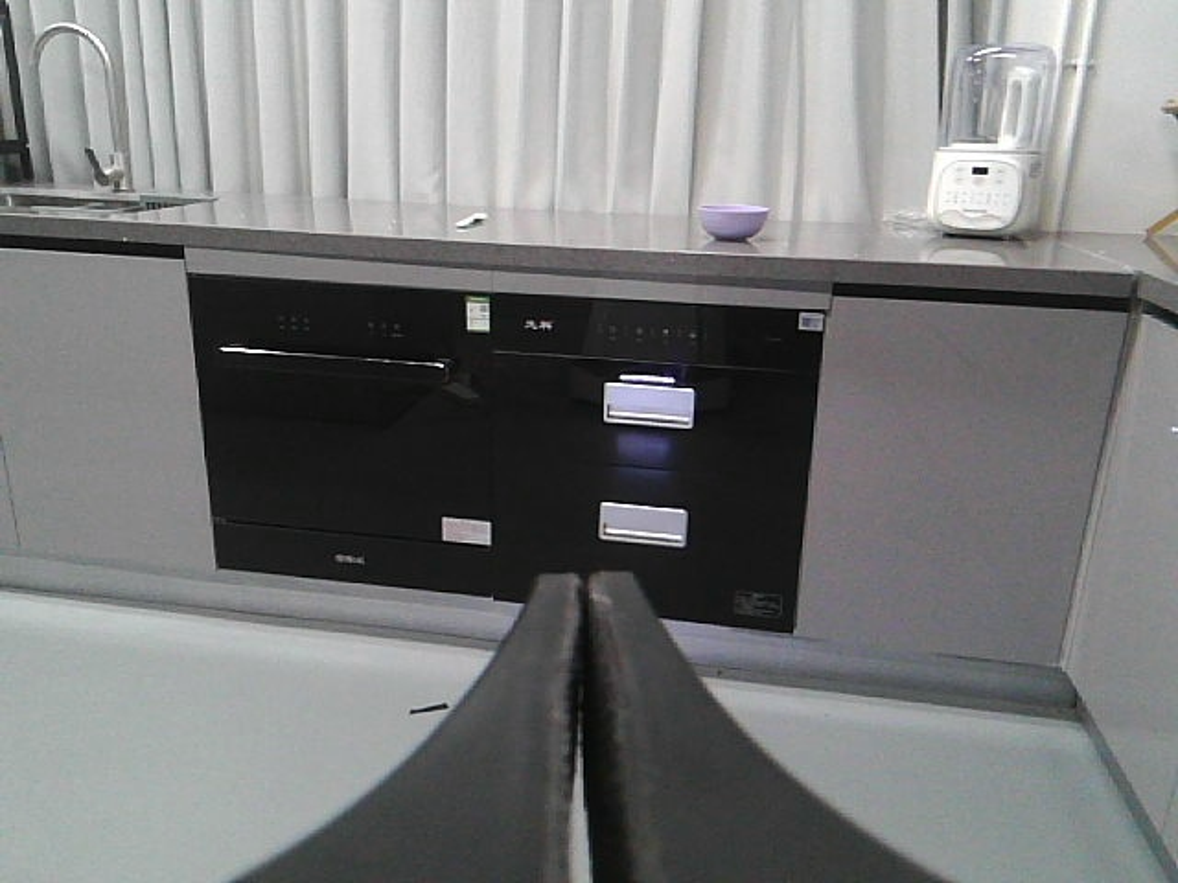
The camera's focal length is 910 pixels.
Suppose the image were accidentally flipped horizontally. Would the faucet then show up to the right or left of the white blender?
right
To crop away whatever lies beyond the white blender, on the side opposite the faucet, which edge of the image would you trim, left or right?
right
